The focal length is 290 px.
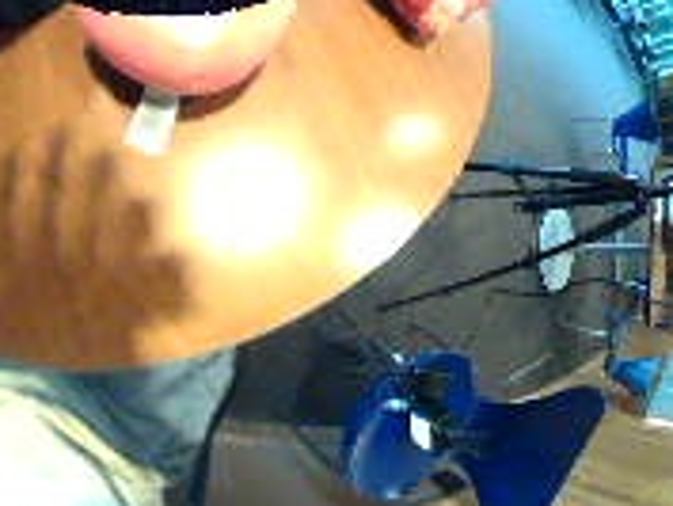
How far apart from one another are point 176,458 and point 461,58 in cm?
64.4

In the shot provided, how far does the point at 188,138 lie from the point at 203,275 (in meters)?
0.104

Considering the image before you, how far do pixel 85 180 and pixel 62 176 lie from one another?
20mm

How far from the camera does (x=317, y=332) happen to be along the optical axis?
1.021 metres

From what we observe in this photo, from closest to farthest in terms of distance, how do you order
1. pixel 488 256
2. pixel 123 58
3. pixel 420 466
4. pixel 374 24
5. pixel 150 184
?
pixel 123 58, pixel 150 184, pixel 374 24, pixel 420 466, pixel 488 256

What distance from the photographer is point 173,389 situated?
0.282 meters

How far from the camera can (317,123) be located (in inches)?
8.91

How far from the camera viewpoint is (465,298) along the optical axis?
4.457 ft

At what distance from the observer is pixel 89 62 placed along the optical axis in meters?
0.144

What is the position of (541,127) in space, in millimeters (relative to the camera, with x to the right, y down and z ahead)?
(1409, -833, 1608)

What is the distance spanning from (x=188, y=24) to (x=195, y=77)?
3.2 centimetres

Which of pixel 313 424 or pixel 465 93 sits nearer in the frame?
pixel 465 93

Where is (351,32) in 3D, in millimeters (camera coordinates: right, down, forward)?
(20, -214, 235)

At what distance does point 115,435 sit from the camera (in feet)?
0.822

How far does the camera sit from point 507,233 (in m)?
1.421

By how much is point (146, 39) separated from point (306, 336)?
99.0 cm

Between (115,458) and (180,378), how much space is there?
161 millimetres

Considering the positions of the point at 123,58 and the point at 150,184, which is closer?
the point at 123,58

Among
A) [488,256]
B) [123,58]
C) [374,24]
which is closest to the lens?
[123,58]

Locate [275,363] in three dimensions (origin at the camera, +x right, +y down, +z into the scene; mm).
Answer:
(-210, 394, 967)

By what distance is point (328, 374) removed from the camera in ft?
3.351

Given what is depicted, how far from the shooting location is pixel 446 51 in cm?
28.7

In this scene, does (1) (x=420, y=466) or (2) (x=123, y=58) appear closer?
(2) (x=123, y=58)
